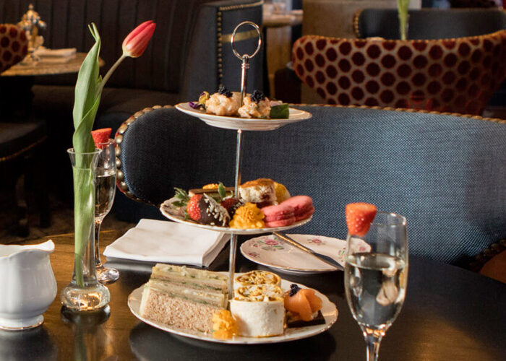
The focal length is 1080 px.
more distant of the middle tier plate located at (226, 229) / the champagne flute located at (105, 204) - The champagne flute
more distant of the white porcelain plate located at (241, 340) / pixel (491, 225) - Pixel (491, 225)
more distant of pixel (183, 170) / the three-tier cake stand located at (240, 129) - Pixel (183, 170)
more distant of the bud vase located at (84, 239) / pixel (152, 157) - Pixel (152, 157)
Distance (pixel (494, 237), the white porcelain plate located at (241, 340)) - 0.68 meters
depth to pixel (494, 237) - 1.84 meters
